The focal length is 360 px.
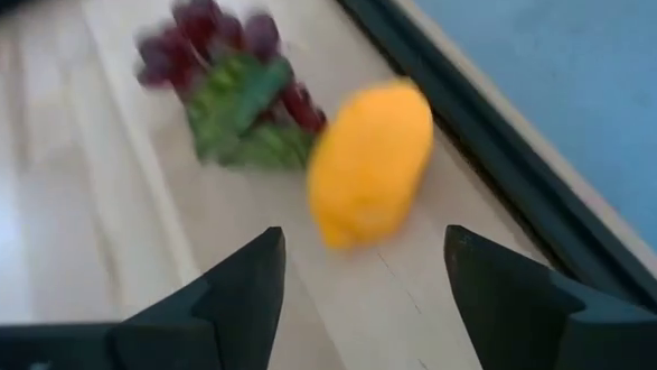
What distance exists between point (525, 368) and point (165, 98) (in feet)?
0.783

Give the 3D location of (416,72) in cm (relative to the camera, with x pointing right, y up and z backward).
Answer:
(4.7, 5.9, -18.8)

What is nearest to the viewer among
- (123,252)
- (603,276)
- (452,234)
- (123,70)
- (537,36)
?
(452,234)

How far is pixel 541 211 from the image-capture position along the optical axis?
0.148 m

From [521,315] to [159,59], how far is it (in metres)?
0.190

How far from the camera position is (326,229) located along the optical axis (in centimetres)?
16.0

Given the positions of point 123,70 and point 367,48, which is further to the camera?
point 123,70

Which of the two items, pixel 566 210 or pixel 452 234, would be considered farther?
pixel 566 210

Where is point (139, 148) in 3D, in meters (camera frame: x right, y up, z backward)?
(-0.117, 0.023, -0.224)

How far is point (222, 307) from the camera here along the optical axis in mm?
61

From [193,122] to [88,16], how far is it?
0.714 feet

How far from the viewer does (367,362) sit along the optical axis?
0.154 meters

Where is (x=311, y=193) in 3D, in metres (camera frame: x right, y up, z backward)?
(-0.007, -0.004, -0.158)

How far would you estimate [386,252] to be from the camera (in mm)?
168

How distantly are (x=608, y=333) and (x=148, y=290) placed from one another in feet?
0.639

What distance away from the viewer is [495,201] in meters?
0.165

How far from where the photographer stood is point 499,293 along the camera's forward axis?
7.5 centimetres

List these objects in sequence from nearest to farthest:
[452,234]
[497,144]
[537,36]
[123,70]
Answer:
[452,234] → [497,144] → [123,70] → [537,36]

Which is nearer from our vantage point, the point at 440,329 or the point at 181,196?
the point at 440,329

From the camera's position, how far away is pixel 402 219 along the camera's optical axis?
0.172 m

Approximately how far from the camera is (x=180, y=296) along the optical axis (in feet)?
0.212

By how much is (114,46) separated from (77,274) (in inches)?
6.52

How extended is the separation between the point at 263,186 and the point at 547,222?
13.6 centimetres
